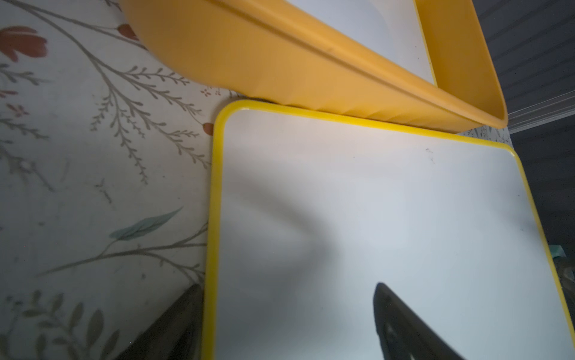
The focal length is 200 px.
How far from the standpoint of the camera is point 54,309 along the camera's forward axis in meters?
0.074

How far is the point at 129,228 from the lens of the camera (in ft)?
0.296

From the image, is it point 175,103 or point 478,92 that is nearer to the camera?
point 175,103

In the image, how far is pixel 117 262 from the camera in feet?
0.281

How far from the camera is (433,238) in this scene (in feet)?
0.486

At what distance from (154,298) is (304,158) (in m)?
0.099

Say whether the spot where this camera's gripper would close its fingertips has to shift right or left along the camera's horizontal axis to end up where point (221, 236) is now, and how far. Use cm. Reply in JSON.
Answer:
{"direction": "left", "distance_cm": 3.5}

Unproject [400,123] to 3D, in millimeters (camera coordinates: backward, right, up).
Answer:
(-161, 90, 42)

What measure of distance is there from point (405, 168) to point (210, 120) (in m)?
0.141

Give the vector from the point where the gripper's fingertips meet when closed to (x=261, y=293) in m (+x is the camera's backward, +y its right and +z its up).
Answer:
(-0.018, -0.014, -0.009)

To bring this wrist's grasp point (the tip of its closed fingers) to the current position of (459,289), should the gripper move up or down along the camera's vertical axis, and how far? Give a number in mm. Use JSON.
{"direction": "down", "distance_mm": 23}

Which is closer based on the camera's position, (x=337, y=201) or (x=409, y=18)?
(x=337, y=201)

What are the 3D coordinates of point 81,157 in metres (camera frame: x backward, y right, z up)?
(-0.087, -0.089, 0.009)

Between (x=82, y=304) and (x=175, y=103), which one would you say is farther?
(x=175, y=103)

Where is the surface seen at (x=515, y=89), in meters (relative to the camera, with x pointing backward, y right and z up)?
(-0.461, 0.524, 0.194)

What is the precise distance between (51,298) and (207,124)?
0.092m

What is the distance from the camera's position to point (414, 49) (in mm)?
242

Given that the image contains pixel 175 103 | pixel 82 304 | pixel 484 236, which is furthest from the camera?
pixel 484 236

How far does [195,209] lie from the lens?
0.345 ft

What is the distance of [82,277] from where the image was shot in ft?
0.261

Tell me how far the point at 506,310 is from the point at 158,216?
0.826ft

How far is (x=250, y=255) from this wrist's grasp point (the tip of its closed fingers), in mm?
29

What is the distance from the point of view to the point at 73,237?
0.081 metres

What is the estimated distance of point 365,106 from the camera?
0.429ft

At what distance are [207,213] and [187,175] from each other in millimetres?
21

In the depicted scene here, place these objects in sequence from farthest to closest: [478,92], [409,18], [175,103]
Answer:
[409,18]
[478,92]
[175,103]

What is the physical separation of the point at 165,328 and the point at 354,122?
0.474 feet
